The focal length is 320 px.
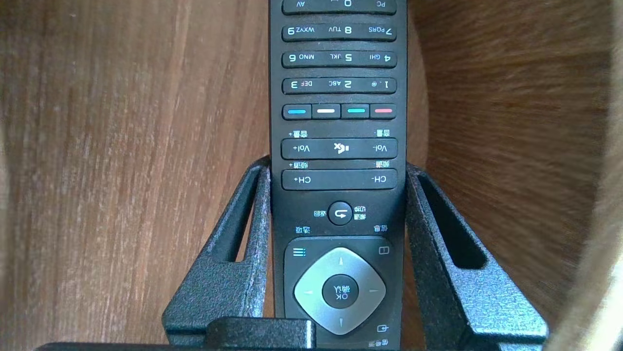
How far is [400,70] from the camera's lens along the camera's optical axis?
0.344ft

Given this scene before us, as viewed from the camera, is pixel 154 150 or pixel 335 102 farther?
pixel 154 150

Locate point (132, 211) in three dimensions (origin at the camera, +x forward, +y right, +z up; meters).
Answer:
(0.165, -0.093, -0.016)

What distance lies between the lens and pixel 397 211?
107 millimetres

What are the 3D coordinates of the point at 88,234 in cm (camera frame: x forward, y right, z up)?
(16.6, -11.7, -2.8)

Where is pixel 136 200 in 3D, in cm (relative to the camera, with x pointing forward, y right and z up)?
(16.4, -9.1, -1.0)

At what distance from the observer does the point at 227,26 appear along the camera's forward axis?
15.1 centimetres

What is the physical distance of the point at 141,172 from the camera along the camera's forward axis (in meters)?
0.162

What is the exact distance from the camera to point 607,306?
0.092 meters

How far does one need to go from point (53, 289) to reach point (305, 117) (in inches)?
6.84

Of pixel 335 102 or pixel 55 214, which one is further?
pixel 55 214

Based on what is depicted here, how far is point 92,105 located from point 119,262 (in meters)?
0.083

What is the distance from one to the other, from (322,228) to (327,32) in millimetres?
65

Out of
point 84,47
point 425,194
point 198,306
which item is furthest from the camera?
point 84,47

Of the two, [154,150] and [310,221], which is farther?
[154,150]

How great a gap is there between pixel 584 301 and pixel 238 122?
15.3 centimetres

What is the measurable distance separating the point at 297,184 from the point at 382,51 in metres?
0.052

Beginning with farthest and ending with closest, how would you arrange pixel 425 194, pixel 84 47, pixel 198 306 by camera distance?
pixel 84 47 → pixel 425 194 → pixel 198 306

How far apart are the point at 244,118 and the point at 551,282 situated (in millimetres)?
144

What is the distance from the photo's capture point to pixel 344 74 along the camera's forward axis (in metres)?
0.105

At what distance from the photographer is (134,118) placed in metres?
0.156

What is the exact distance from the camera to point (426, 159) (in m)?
0.194

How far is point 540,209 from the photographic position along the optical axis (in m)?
0.112
